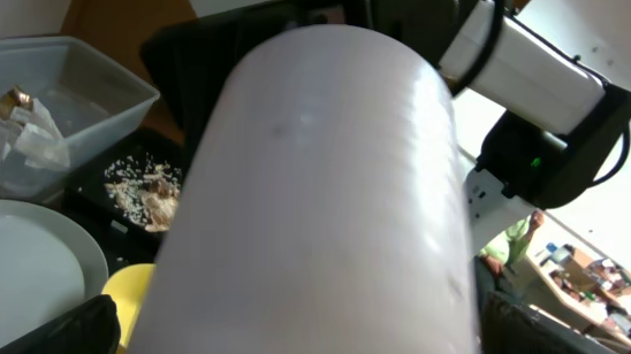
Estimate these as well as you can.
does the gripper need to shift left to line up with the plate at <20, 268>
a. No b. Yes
b. Yes
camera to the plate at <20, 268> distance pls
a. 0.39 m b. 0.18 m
a. 0.39 m
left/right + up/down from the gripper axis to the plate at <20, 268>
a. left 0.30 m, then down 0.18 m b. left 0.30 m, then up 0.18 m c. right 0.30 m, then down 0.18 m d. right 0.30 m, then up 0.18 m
a. left 0.30 m, then down 0.18 m
